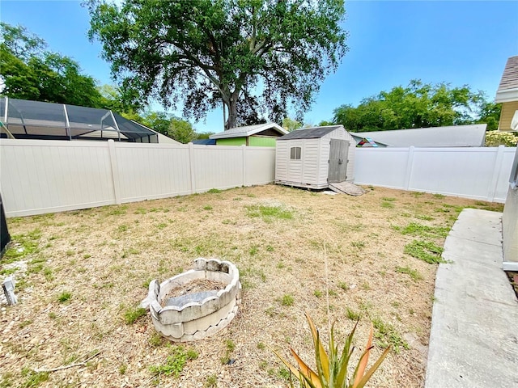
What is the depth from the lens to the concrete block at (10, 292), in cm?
199.2
